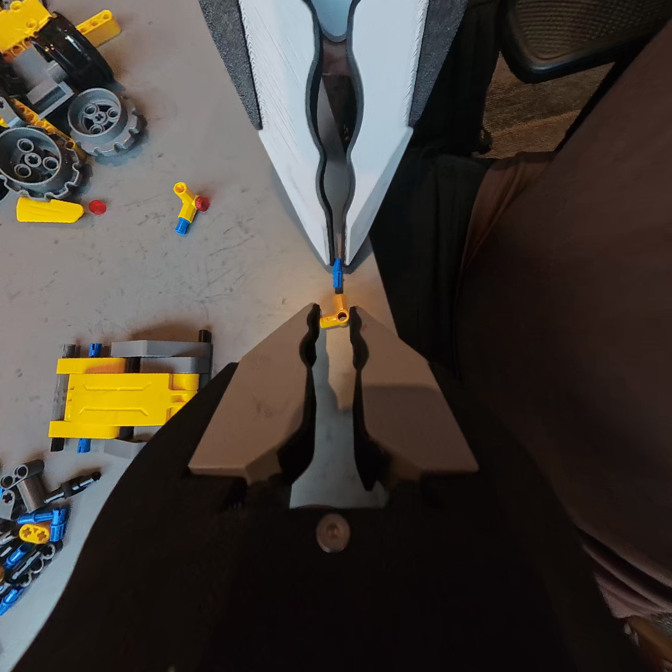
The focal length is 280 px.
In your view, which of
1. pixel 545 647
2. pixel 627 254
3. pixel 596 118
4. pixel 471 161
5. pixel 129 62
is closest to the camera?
pixel 545 647

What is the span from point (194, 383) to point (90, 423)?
0.050 m

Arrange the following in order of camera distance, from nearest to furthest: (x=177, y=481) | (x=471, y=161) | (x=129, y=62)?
(x=177, y=481) < (x=129, y=62) < (x=471, y=161)

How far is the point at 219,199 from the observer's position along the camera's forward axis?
0.166 m

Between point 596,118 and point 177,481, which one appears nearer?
point 177,481

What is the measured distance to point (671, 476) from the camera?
0.115m

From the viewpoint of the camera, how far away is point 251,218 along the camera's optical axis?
0.164 meters

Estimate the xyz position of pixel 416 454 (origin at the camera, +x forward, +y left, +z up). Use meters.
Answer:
(0.067, -0.019, -0.028)

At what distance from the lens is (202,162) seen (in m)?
0.169

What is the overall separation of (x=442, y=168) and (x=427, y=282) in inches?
4.33

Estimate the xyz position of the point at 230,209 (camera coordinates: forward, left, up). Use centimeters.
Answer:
(16.5, 6.2, 7.4)

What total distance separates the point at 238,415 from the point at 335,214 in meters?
0.128

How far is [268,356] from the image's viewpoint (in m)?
0.097

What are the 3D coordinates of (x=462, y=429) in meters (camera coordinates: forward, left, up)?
(0.073, -0.033, -0.024)

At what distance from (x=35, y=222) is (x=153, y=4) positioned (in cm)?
16.1

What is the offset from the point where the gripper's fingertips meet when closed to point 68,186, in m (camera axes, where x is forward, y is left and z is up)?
(0.010, 0.154, 0.071)

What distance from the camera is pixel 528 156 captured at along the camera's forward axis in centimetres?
25.5

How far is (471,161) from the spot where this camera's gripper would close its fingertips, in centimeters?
22.5

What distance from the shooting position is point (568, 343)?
14.4 centimetres

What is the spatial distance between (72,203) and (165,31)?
5.06 inches

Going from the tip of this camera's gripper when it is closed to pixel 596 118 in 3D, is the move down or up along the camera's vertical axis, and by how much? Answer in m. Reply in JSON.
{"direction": "up", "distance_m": 0.102}

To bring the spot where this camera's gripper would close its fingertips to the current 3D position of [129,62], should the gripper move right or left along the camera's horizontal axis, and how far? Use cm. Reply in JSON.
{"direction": "left", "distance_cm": 13.1}

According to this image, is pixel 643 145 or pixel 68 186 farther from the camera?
pixel 68 186

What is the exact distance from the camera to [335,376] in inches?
5.96

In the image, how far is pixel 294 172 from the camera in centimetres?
12.2

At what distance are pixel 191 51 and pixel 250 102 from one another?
12.7cm

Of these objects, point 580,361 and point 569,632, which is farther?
point 580,361
